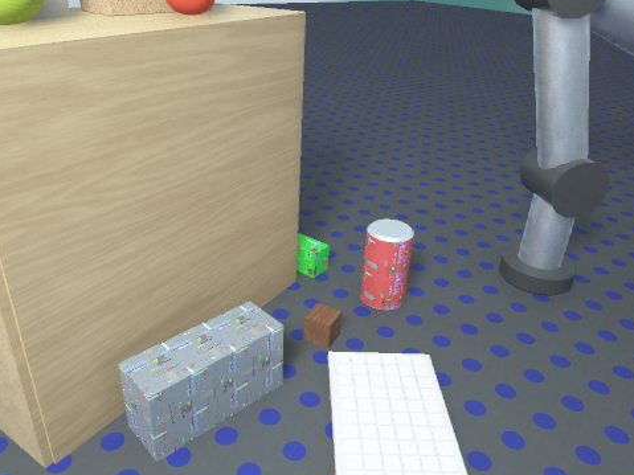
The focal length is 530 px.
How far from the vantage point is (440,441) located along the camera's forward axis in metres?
0.565

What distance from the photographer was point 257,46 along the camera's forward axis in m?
0.601

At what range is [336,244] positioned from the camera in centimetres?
96.0

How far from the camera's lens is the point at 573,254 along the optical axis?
969mm

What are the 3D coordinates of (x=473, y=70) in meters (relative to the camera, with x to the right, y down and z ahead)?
(0.722, -0.774, 2.487)

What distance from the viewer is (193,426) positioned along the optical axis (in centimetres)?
55.6

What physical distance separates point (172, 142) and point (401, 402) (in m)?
0.380

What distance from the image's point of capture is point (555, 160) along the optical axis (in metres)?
0.767

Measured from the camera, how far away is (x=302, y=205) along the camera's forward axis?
3.602 feet

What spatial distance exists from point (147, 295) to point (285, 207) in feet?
0.835

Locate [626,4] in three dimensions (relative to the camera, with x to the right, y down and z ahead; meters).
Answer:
(0.386, -0.291, 0.678)

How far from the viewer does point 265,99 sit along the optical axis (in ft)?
2.106

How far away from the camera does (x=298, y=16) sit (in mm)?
649

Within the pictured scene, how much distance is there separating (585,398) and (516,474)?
16.3 cm

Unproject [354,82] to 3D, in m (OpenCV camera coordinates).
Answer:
(0.149, -0.632, 2.165)

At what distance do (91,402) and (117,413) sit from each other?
0.046 m
